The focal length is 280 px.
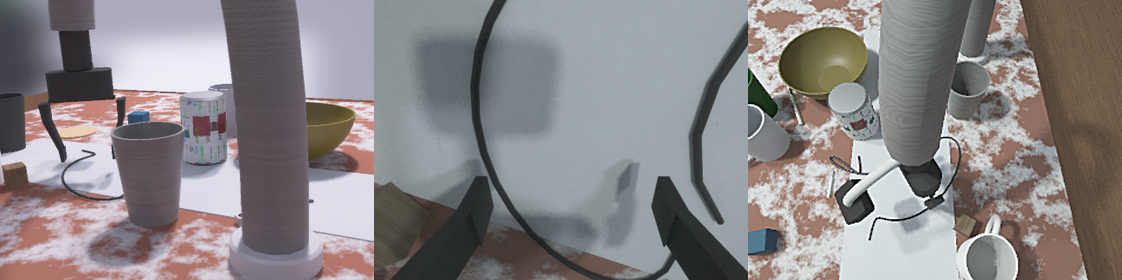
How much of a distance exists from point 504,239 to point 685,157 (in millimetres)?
125

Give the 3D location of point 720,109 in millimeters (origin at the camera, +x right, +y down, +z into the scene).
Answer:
(75, -14, 129)

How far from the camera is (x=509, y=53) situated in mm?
116

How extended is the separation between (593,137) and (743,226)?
0.120 metres

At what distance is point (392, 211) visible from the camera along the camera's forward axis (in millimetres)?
152

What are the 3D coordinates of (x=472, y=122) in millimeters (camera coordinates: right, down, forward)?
(-43, -8, 136)

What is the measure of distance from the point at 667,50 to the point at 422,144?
124 mm

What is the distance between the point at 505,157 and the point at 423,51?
6.2cm

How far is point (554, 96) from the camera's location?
0.417 feet

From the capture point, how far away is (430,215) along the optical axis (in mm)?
176

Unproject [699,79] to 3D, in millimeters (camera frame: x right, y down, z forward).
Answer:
(61, -27, 121)

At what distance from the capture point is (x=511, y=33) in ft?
0.367

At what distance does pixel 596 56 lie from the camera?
116 millimetres

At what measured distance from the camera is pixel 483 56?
11.7 centimetres

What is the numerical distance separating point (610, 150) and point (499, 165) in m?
0.059

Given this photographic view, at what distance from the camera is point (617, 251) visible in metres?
0.191

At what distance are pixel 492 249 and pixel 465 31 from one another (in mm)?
144

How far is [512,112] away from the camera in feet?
0.434
